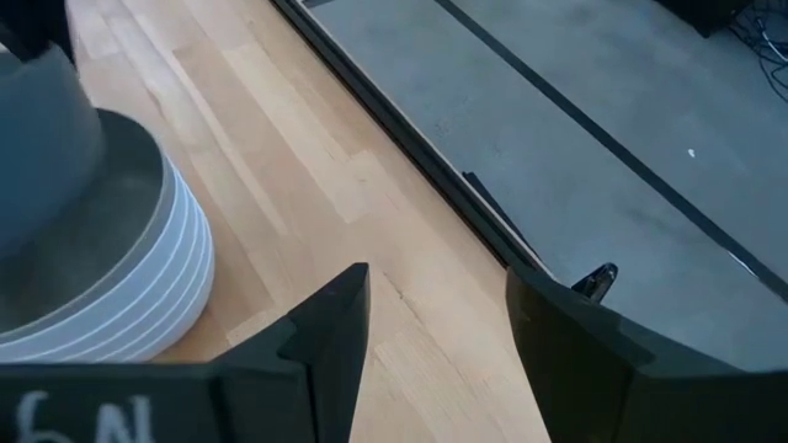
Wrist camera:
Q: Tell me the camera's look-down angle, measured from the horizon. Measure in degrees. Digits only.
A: 62
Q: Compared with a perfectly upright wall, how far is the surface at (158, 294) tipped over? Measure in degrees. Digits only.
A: 8
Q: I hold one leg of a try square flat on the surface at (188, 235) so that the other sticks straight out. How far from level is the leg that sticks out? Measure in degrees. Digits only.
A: 4
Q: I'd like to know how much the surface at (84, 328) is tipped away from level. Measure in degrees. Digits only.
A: 80
